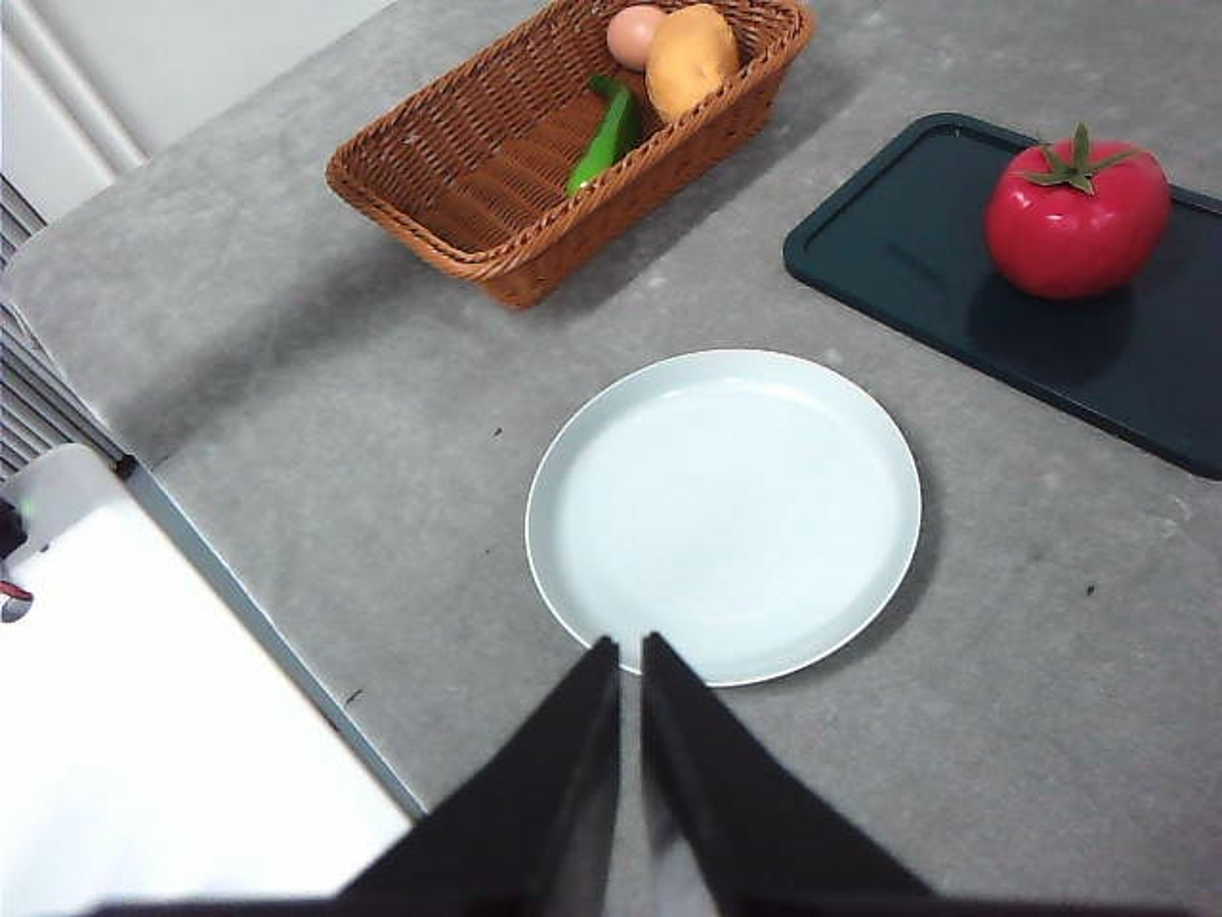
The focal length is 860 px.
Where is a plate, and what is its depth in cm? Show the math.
Location: (575, 575)
Edges: (526, 518), (923, 518)
Size in the image = 923 - 526 = 397 px
Actual size ≈ 18.4 cm
Distance from the camera = focal length · actual size / size in the image = 860 · 18.4 / 397 = 39.9 cm
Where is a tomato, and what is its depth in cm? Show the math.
Location: (1074, 213)
Edges: (997, 184), (1154, 250)
Size in the image = √((1154 - 997)² + (250 - 184)²) = 170 px
Actual size ≈ 7.8 cm
Distance from the camera = focal length · actual size / size in the image = 860 · 7.8 / 170 = 39.5 cm
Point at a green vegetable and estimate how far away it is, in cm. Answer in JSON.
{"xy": [608, 132], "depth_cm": 54.5}
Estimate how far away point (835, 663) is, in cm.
36.4
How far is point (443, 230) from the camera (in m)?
0.585
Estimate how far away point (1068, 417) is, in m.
0.409
